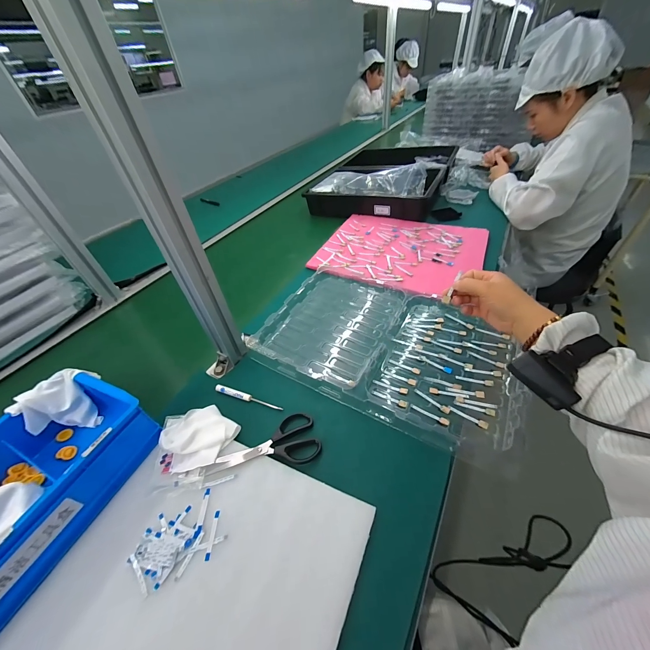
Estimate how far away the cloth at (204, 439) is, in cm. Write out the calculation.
Edges: (163, 454), (239, 425)
Real span ≈ 12.5 cm
Span in pixels = sqrt((239 - 163)^2 + (454 - 425)^2) = 81 px
Focal length ≈ 280 px
Distance from the camera = focal length * real span / span in pixels = 280 * 12.5 / 81 = 43.2 cm
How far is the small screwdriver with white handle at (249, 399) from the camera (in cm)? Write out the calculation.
Edges: (215, 387), (282, 409)
Real span ≈ 12.4 cm
Span in pixels = sqrt((282 - 215)^2 + (409 - 387)^2) = 71 px
Distance from the camera = focal length * real span / span in pixels = 280 * 12.4 / 71 = 48.9 cm
